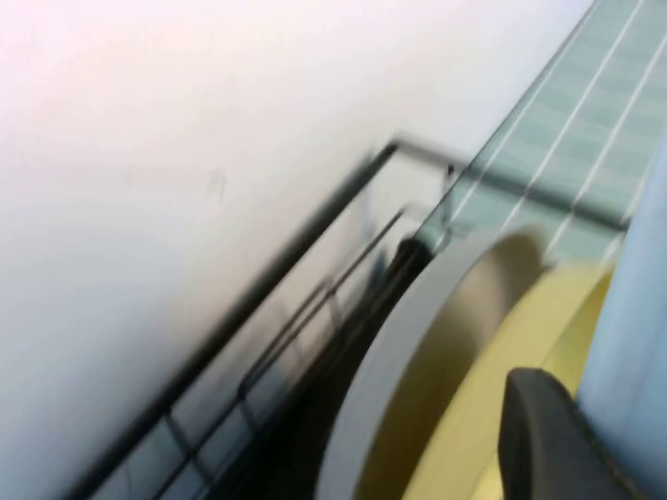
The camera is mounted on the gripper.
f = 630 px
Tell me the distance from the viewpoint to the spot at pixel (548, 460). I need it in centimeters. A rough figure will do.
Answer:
8 centimeters
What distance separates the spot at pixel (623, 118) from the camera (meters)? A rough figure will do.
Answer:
0.62 meters
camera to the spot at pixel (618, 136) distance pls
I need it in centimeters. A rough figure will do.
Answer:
61 centimeters
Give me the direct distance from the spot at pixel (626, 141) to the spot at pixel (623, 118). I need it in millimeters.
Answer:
36 millimeters
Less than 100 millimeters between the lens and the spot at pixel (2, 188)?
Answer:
no
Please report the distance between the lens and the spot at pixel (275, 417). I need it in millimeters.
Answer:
442 millimeters
